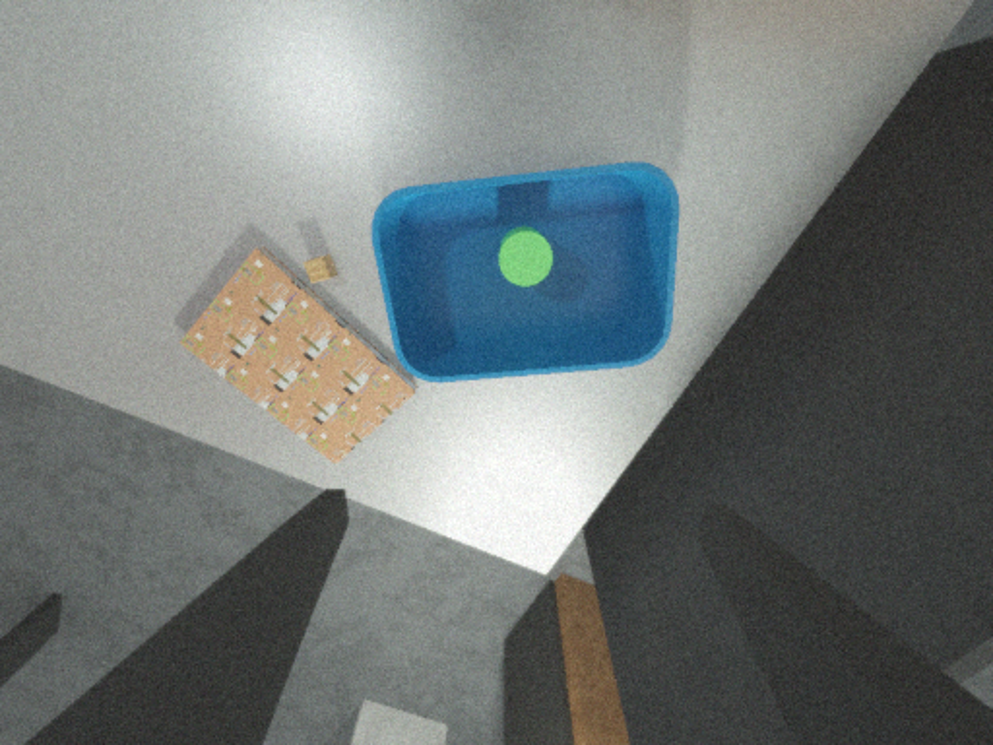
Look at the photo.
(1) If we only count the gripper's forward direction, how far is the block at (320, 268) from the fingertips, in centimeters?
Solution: Roughly 34.1 cm
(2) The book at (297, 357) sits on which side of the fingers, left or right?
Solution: Left
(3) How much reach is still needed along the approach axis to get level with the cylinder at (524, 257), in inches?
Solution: Roughly 11.9 in
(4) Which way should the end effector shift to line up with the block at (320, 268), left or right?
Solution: Left
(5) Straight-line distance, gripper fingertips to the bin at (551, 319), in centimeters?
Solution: Roughly 36.3 cm
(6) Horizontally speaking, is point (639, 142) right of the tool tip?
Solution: Yes
